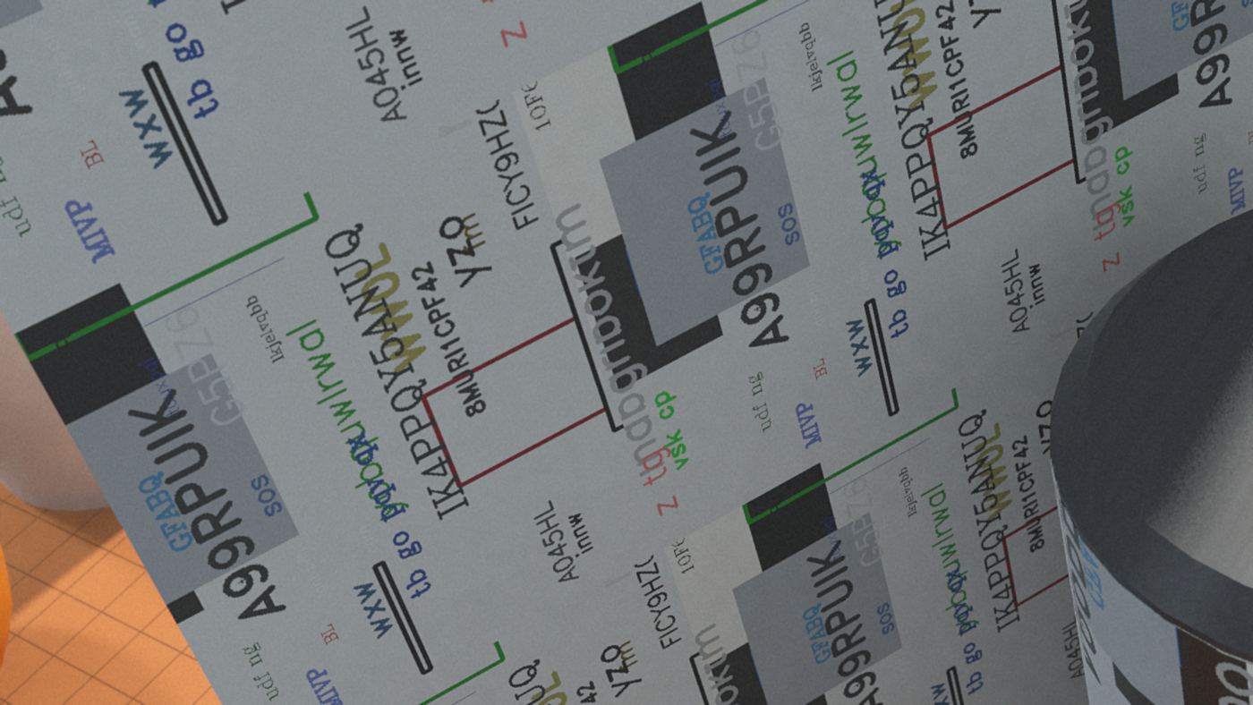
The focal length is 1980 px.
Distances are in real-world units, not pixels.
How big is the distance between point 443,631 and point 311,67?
2.69 inches

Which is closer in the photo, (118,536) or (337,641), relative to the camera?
(337,641)

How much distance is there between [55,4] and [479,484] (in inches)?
2.73

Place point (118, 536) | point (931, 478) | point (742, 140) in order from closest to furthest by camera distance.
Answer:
point (742, 140)
point (931, 478)
point (118, 536)

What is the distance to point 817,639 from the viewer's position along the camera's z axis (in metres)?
0.244

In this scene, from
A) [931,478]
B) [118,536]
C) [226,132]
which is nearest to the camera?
[226,132]

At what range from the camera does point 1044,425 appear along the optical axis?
24.4cm

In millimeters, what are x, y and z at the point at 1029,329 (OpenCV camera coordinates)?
(48, -3, 235)

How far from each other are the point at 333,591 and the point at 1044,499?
0.311 ft

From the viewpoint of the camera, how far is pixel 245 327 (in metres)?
0.187

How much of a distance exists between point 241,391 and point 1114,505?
0.276 feet

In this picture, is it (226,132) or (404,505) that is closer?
(226,132)

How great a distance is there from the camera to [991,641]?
0.259 m

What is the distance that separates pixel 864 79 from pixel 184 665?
213 millimetres

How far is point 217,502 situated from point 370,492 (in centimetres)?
1.6

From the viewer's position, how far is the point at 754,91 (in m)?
0.201

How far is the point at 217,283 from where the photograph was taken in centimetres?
18.4

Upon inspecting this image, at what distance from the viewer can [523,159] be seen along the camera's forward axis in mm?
192

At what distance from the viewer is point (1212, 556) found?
179 millimetres

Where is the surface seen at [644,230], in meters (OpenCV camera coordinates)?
(0.002, -0.013, 0.203)

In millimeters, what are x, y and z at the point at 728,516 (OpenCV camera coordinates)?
(12, 19, 227)

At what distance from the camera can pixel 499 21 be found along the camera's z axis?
0.603 feet
